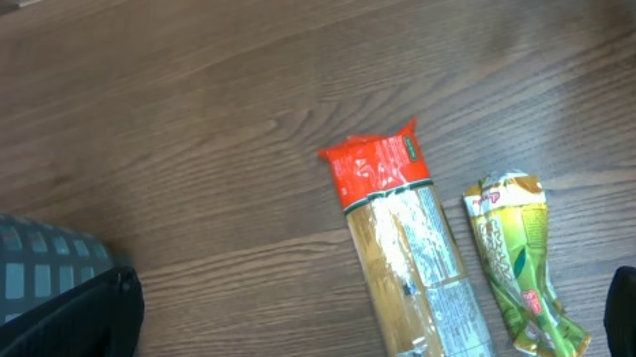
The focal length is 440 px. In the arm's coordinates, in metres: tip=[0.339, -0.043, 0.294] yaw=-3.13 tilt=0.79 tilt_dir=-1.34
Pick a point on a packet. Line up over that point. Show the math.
Packet: at (429, 316)
Where the gripper would land: (437, 280)
Gap right in the picture ≈ -0.006 m
Gap up in the picture ≈ -0.026 m
Picture right, in the arm's axes = (cos(yaw), sin(yaw)) = (cos(-3.13), sin(-3.13)) = (-1.000, -0.012)
Picture up, in the arm's axes = (-sin(yaw), cos(yaw)) = (0.012, -1.000)
Move = gap right × picture right + gap up × picture up = -0.006 × (-1.000, -0.012) + (-0.026) × (0.012, -1.000) = (0.006, 0.026) m
Target = tip + move = (0.339, -0.043) + (0.006, 0.026) = (0.345, -0.017) m
Distance to move = √(0.006² + 0.026²) = 0.027 m
Lined up already (within 0.02 m)? 0.027 ≥ 0.02, so no
